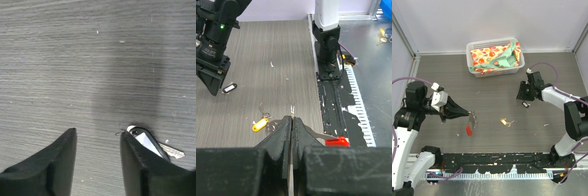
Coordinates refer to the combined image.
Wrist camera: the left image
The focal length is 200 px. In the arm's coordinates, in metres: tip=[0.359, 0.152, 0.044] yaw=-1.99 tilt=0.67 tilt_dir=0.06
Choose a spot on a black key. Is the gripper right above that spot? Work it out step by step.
Black key: at (149, 140)
Where the gripper would land: (110, 120)
Offset right in the picture ≈ 0.036 m
Offset up in the picture ≈ -0.012 m
Picture right, in the arm's axes = (cos(yaw), sin(yaw)) = (cos(-1.99), sin(-1.99)) = (-0.407, -0.913)
Picture up, in the arm's axes = (-sin(yaw), cos(yaw)) = (0.913, -0.407)
Move = offset right × picture right + offset up × picture up = 0.036 × (-0.407, -0.913) + (-0.012) × (0.913, -0.407) = (-0.026, -0.028) m
New position = tip + move = (0.359, 0.152) + (-0.026, -0.028) = (0.333, 0.124) m
Length of the move = √((-0.026)² + (-0.028)²) = 0.038 m
Lined up (within 0.02 m)? 0.038 ≥ 0.02, so no
